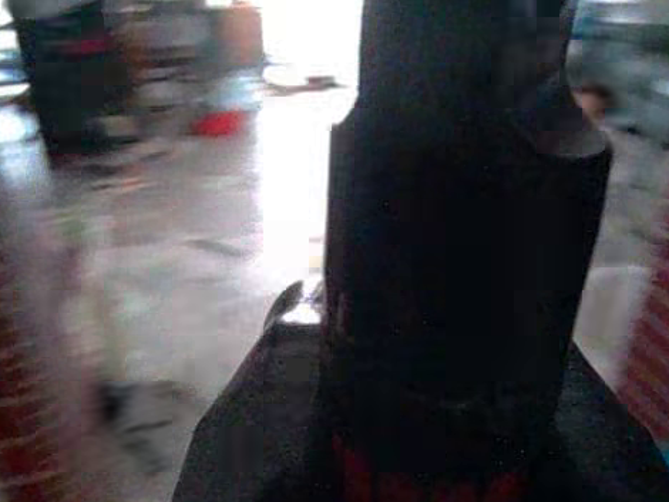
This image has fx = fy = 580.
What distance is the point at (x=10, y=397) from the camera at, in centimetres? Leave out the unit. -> 52.2
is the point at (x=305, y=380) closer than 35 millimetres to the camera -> No.
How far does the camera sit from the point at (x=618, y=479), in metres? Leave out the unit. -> 0.055
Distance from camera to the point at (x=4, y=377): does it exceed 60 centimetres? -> No.
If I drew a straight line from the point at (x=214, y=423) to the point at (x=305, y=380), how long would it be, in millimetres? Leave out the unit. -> 11
